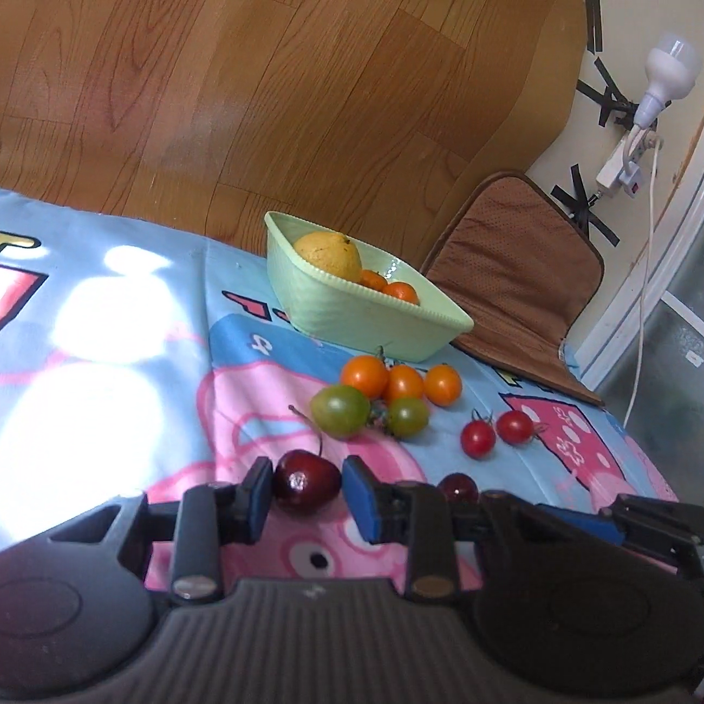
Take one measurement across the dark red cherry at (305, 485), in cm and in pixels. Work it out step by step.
Actual span ~ 2.5 cm
Opposite edges: (295, 514), (316, 454)
Apparent span = sqrt((316 - 295)**2 + (514 - 454)**2) = 64 px
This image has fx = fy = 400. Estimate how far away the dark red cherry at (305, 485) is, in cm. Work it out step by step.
Depth = focal length * actual span / apparent span = 400 * 2.5 / 64 = 15.6 cm
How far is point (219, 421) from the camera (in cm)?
18.6
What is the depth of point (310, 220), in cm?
45.0
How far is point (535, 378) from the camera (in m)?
0.456
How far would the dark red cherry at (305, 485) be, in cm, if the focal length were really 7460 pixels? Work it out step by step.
Depth = focal length * actual span / apparent span = 7460 * 2.5 / 64 = 291.4 cm
